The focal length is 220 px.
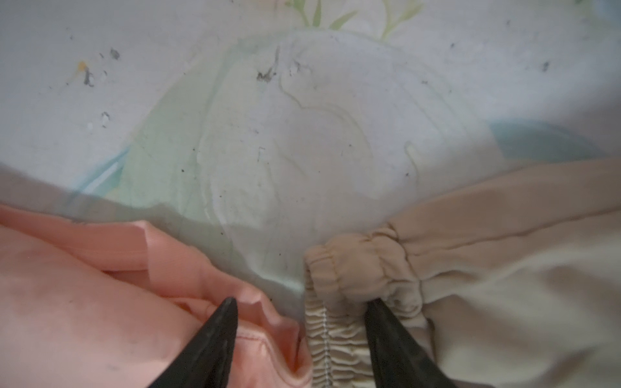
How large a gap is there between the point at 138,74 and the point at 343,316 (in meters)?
0.148

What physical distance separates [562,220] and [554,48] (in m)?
0.063

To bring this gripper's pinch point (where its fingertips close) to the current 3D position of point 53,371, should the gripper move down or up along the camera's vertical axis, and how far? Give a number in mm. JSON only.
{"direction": "down", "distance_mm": 21}

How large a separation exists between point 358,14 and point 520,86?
72 mm

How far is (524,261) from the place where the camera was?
0.084 meters

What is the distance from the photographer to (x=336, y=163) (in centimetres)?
10.1

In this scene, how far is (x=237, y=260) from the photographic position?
0.111 meters

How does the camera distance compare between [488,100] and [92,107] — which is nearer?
[488,100]

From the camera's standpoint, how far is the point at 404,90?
9.5 centimetres

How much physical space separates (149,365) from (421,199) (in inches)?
4.91

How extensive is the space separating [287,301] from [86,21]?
170 mm

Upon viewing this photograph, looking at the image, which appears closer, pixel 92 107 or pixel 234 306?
pixel 234 306

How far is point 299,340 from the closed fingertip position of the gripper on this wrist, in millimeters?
22

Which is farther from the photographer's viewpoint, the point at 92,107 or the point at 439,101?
the point at 92,107

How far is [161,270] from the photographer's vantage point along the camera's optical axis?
100 millimetres

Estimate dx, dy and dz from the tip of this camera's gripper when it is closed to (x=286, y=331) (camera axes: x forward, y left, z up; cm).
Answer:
(0.9, 0.7, -1.3)

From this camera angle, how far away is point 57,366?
0.296ft

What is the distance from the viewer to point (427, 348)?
0.093m

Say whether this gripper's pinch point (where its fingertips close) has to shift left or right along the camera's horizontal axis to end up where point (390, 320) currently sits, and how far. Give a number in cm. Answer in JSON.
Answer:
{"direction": "right", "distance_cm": 3.2}

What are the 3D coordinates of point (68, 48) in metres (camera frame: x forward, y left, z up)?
(0.115, 0.125, 0.069)

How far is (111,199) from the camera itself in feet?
0.388

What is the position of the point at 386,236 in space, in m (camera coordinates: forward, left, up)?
(0.096, -0.037, -0.020)

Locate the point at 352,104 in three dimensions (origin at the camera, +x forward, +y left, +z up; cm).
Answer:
(9.8, -2.2, 3.5)

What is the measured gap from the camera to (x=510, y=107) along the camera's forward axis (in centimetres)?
9.0

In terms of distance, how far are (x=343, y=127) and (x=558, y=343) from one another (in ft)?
0.388
